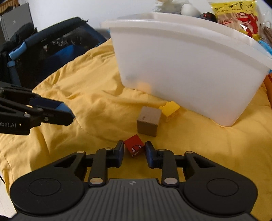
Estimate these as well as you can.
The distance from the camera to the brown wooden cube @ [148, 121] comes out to 158 millimeters.
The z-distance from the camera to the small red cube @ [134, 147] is 142 millimeters.
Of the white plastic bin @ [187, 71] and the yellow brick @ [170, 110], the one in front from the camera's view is the white plastic bin.
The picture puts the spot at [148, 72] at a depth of 189 millimeters.
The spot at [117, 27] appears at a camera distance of 142 millimeters.
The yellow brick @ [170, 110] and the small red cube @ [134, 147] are 79 millimeters apart.
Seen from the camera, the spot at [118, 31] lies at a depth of 154 millimeters.
